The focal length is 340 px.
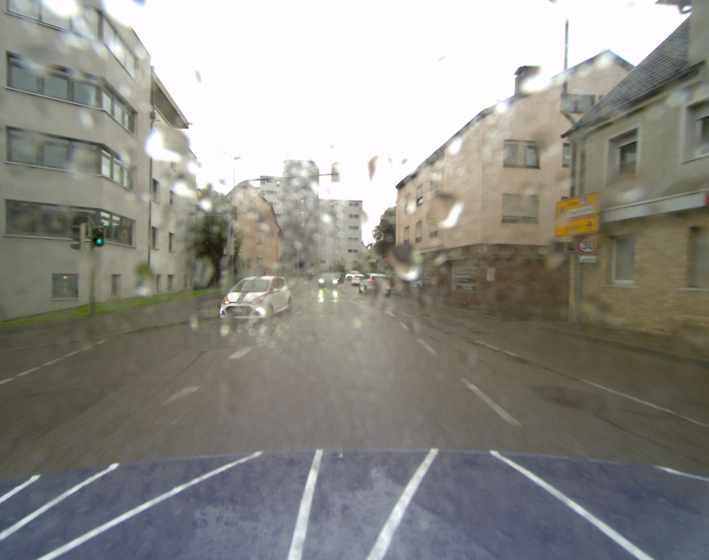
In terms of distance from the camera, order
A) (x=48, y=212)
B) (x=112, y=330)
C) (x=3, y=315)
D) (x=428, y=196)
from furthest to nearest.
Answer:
1. (x=428, y=196)
2. (x=48, y=212)
3. (x=3, y=315)
4. (x=112, y=330)

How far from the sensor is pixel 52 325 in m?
10.3

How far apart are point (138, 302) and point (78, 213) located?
19.8 feet

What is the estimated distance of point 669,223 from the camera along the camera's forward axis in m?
9.50

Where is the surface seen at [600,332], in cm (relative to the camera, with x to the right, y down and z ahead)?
(720, 156, 1094)

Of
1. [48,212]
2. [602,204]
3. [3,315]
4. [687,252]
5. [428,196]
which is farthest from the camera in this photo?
[428,196]

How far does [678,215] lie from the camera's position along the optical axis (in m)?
8.96

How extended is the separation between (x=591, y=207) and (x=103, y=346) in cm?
1432

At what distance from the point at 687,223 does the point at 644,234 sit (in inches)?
40.7

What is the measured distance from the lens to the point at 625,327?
10.5m

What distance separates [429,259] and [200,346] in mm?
17413

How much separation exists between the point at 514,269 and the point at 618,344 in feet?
24.8

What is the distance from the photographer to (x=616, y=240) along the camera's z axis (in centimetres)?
1102

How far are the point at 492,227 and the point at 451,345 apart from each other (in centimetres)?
1082

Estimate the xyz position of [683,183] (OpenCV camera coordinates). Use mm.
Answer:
(7824, -2325, 9050)

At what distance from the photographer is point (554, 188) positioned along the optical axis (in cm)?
1800

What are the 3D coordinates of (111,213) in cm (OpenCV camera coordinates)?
(-1139, -312, 1477)

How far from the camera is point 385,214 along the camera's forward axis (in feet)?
174

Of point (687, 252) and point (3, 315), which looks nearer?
point (687, 252)

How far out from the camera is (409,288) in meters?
28.7

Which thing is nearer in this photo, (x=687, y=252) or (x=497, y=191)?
(x=687, y=252)

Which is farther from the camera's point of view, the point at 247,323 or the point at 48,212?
the point at 48,212

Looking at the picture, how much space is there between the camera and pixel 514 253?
17881 mm
